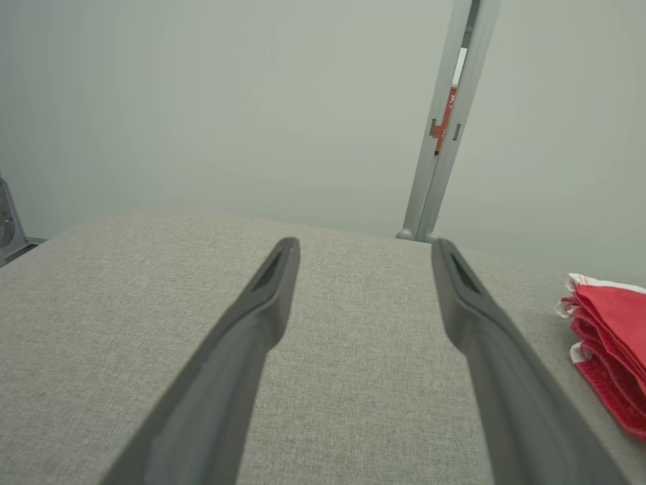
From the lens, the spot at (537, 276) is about 40.3 cm away.
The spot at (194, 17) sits 61.8 cm from the camera.
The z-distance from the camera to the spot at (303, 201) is 77.5 cm.
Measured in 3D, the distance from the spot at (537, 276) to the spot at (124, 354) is 45.4 cm.
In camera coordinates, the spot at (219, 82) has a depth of 66.9 cm.
